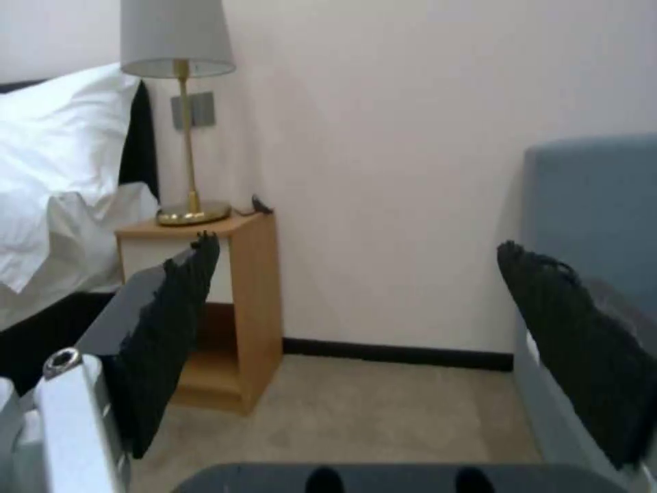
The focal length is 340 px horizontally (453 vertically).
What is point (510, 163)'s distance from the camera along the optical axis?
103.0 centimetres

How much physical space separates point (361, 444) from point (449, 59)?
0.892 metres

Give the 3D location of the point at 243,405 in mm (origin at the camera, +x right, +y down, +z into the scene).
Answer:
(-258, 357, 1008)

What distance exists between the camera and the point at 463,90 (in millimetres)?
1030

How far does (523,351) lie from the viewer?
37.72 inches

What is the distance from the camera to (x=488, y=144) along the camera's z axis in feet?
3.400

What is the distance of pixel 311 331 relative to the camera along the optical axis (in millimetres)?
1276

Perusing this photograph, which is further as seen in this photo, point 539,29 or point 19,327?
point 539,29

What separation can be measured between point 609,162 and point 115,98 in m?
1.537

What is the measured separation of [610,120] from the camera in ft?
3.113

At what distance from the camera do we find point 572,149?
2.827 ft

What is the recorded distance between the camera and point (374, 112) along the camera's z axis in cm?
110.5

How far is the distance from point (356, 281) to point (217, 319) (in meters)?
0.556

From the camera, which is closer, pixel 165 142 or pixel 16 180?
pixel 16 180

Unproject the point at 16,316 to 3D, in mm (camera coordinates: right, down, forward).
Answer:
(-718, 118, 762)

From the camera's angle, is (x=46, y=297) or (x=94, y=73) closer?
(x=46, y=297)

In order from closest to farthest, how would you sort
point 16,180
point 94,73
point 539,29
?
point 16,180 < point 539,29 < point 94,73

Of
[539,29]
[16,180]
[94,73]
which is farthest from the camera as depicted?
[94,73]

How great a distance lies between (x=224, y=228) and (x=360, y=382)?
585 millimetres

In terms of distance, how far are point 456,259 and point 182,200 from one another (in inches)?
41.17

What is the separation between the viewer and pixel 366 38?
1.073 meters

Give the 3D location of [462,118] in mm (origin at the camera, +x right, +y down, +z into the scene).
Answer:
(422, -308, 1043)

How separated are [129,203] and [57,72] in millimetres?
610
